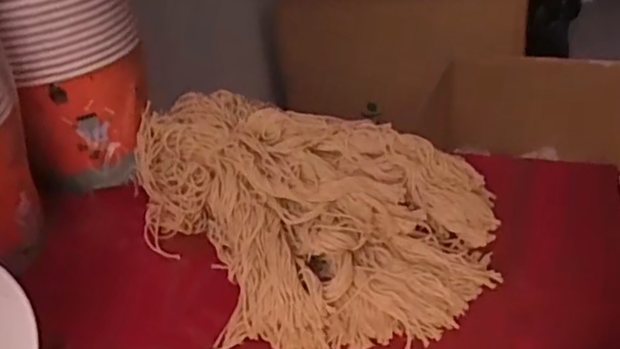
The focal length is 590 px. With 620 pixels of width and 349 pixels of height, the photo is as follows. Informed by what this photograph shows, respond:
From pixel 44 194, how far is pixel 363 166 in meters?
0.321

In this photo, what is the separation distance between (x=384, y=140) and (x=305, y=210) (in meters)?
0.106

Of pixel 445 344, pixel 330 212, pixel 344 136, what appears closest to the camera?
pixel 445 344

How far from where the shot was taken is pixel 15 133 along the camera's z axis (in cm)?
52.2

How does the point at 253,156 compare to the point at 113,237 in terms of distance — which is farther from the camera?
the point at 113,237

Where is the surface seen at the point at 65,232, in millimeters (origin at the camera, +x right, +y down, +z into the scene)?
(-233, 55, 587)

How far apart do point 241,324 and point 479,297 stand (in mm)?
183

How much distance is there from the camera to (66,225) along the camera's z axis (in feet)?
1.954

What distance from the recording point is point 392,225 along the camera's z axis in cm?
48.3

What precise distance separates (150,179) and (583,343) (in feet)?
1.299

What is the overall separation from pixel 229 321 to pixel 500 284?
213 mm

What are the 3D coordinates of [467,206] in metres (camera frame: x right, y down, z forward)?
(0.141, 0.029, 0.518)

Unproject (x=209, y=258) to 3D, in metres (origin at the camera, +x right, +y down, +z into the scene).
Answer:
(-0.088, 0.074, 0.529)

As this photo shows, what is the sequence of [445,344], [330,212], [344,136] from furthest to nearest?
[344,136], [330,212], [445,344]

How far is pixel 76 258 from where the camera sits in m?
0.548

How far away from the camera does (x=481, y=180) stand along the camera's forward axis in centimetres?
53.3

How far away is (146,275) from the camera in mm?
523

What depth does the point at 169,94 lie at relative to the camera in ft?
6.038

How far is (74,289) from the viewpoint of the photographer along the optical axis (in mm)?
506

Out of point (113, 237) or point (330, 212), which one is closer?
point (330, 212)

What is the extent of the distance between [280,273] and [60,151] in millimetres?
297

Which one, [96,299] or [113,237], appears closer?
[96,299]

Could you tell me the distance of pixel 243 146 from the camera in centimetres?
52.9
